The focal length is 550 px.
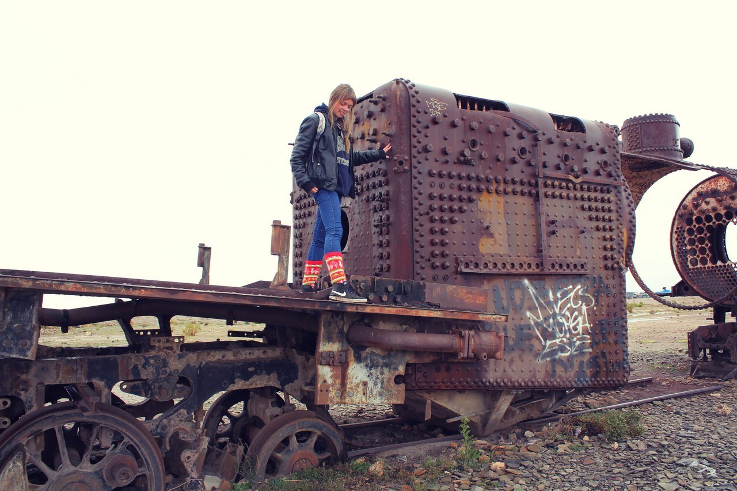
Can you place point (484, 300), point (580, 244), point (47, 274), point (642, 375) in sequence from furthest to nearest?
point (642, 375) > point (580, 244) > point (484, 300) > point (47, 274)

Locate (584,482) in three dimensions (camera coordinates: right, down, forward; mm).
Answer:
(1758, 1924, 4453)

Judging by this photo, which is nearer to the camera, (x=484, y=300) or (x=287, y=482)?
(x=287, y=482)

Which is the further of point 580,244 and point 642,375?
point 642,375

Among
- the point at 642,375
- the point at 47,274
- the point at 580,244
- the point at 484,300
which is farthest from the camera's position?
the point at 642,375

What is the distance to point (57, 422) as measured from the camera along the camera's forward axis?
355 cm

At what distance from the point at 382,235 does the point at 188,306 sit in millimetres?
1861

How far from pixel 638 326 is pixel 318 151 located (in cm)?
2025

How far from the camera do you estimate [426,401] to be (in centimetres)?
520

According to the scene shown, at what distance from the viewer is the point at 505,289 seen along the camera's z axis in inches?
216

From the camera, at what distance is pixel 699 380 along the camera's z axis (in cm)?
877

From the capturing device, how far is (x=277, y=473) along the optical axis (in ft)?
14.3

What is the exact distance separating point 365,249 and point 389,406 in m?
3.13

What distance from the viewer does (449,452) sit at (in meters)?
5.18

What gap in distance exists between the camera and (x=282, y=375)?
183 inches

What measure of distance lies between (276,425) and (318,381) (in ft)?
1.61

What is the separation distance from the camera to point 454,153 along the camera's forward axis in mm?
5395

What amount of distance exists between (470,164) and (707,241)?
24.4 feet

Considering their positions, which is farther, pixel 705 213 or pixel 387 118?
pixel 705 213

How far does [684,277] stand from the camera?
10438 mm

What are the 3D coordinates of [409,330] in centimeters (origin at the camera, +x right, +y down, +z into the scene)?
(36, 75, 482)

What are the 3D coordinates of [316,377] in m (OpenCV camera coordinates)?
(-0.41, 1.06, 4.38)

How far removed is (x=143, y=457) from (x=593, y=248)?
16.2ft
